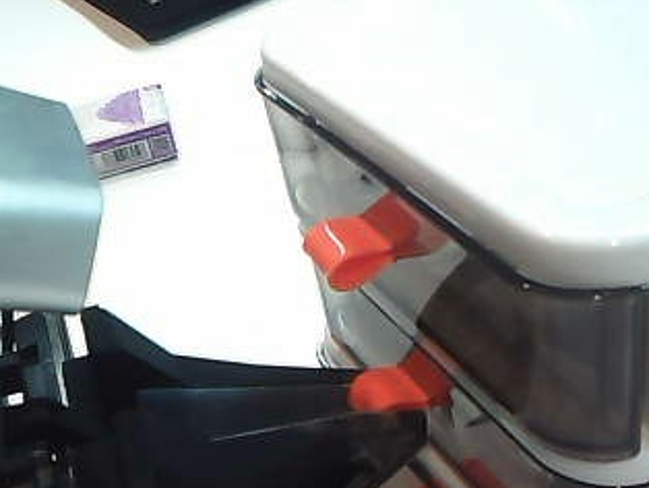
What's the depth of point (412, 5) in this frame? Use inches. 10 inches
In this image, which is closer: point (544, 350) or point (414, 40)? Point (544, 350)
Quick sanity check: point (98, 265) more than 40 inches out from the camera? No
